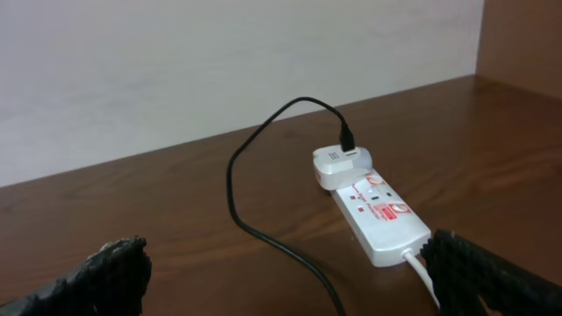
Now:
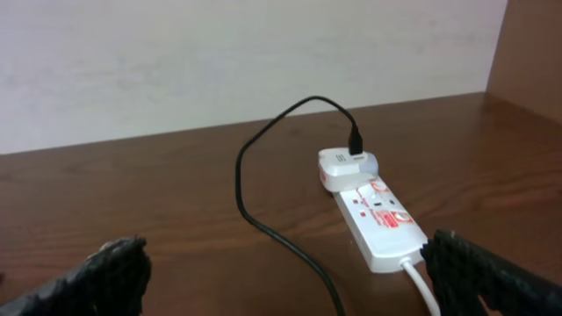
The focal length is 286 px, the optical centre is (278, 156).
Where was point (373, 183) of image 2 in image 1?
[369, 177]
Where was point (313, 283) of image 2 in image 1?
[316, 284]
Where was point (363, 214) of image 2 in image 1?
[361, 210]
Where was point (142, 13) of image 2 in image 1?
[126, 33]
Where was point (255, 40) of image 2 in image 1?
[240, 48]
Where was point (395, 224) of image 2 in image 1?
[394, 216]
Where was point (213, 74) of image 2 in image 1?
[202, 85]
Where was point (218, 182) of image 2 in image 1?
[215, 192]
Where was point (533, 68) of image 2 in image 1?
[518, 46]
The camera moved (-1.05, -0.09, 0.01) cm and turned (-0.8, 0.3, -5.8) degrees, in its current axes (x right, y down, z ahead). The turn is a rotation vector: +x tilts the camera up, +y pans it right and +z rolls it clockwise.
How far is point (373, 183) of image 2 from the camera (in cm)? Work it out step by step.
In image 1: (369, 177)
Lens distortion: small
Corrected for the turn = (369, 177) rotated by (0.8, -0.3, 5.8) degrees = (365, 182)
Disparity in x = 365 - 373 = -8 px, too small to triangulate
Depth by eye ≈ 34.9 cm
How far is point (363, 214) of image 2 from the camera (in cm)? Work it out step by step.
In image 1: (361, 210)
Lens distortion: small
Corrected for the turn = (361, 210) rotated by (0.8, -0.3, 5.8) degrees = (354, 214)
Disparity in x = 354 - 363 = -9 px, too small to triangulate
Depth by eye ≈ 30.8 cm
